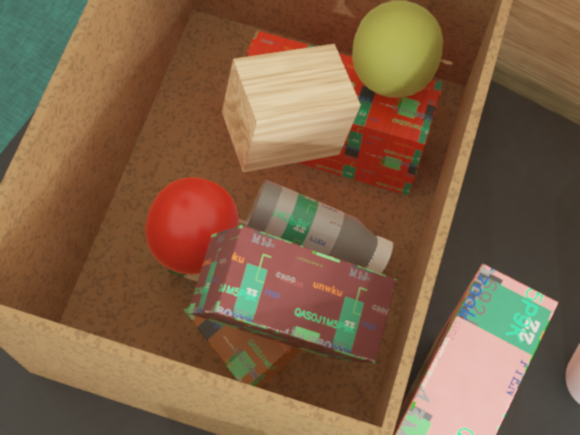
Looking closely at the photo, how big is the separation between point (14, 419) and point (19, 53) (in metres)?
1.373

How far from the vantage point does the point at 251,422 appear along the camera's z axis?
674 millimetres

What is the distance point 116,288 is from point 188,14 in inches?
11.39

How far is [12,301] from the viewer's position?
0.699 meters

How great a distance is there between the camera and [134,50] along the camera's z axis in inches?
31.68

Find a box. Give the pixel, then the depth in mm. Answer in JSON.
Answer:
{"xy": [293, 294], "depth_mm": 642}

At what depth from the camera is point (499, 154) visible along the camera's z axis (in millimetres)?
892

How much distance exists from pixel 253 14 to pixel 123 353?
0.439 m

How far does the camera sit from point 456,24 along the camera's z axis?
0.831 m

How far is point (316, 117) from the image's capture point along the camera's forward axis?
710mm

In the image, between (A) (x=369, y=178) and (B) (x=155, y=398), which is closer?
(B) (x=155, y=398)

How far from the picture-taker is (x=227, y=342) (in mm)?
745

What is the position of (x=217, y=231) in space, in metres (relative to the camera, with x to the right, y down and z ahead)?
(-0.056, 0.011, 0.719)

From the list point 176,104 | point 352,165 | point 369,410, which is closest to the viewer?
point 369,410

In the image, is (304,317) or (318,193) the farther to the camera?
(318,193)

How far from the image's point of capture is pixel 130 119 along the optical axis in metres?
0.852

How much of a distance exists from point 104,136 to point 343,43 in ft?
0.864

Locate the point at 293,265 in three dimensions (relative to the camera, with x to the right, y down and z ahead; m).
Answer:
(0.002, 0.033, 0.645)
